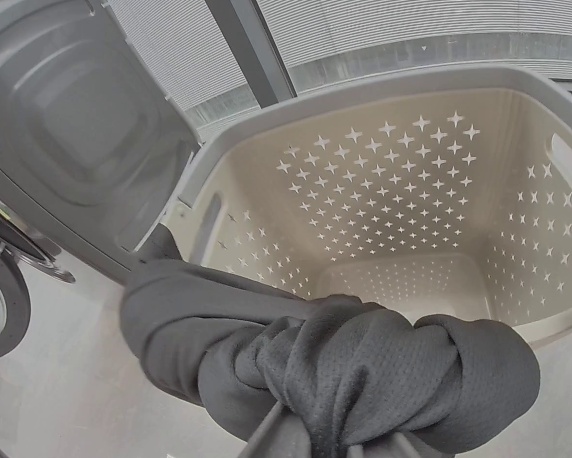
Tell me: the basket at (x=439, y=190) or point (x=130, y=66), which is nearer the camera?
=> That's the basket at (x=439, y=190).
